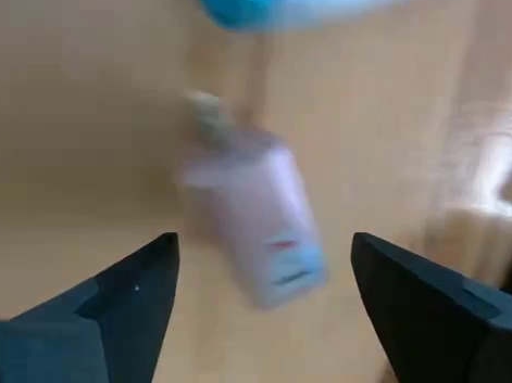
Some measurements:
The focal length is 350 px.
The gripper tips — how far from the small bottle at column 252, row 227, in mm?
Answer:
Roughly 31 mm
